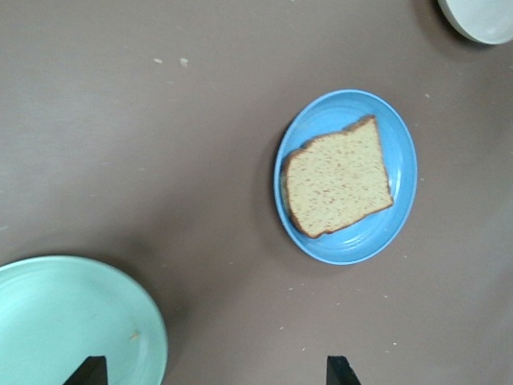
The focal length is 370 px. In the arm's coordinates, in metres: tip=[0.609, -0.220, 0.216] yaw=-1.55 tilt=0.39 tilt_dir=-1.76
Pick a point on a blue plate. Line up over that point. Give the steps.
Blue plate: at (338, 108)
Where the gripper would land: (146, 251)
Error right in the image ≈ 0.227 m
Error up in the image ≈ 0.144 m
Image right, in the arm's axes = (cos(yaw), sin(yaw)) = (cos(-1.55), sin(-1.55)) = (0.021, -1.000)
Image up, in the arm's axes = (-sin(yaw), cos(yaw)) = (1.000, 0.021)
Move = error right * image right + error up * image up = 0.227 * (0.021, -1.000) + 0.144 * (1.000, 0.021) = (0.149, -0.224) m
New position = tip + move = (0.609, -0.220) + (0.149, -0.224) = (0.758, -0.444) m
Length of the move = sqrt(0.149^2 + (-0.224)^2) = 0.269 m
Lined up before the move (within 0.02 m)? 0.269 >= 0.02, so no
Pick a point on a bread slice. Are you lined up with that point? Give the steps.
Bread slice: at (336, 178)
Where the gripper would land: (146, 251)
Error right in the image ≈ 0.211 m
Error up in the image ≈ 0.066 m
Image right, in the arm's axes = (cos(yaw), sin(yaw)) = (cos(-1.55), sin(-1.55)) = (0.021, -1.000)
Image up, in the arm's axes = (-sin(yaw), cos(yaw)) = (1.000, 0.021)
Move = error right * image right + error up * image up = 0.211 * (0.021, -1.000) + 0.066 * (1.000, 0.021) = (0.070, -0.210) m
New position = tip + move = (0.609, -0.220) + (0.070, -0.210) = (0.679, -0.430) m
Length of the move = sqrt(0.070^2 + (-0.210)^2) = 0.221 m
Lined up (within 0.02 m)? 0.221 >= 0.02, so no
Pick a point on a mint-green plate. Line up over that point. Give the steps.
Mint-green plate: at (18, 329)
Where the gripper would land: (146, 251)
Error right in the image ≈ -0.117 m
Error up in the image ≈ -0.057 m
Image right, in the arm's axes = (cos(yaw), sin(yaw)) = (cos(-1.55), sin(-1.55)) = (0.021, -1.000)
Image up, in the arm's axes = (-sin(yaw), cos(yaw)) = (1.000, 0.021)
Move = error right * image right + error up * image up = -0.117 * (0.021, -1.000) + (-0.057) * (1.000, 0.021) = (-0.059, 0.116) m
New position = tip + move = (0.609, -0.220) + (-0.059, 0.116) = (0.550, -0.104) m
Length of the move = sqrt((-0.059)^2 + 0.116^2) = 0.130 m
Lined up before the move (within 0.02 m)? 0.130 >= 0.02, so no
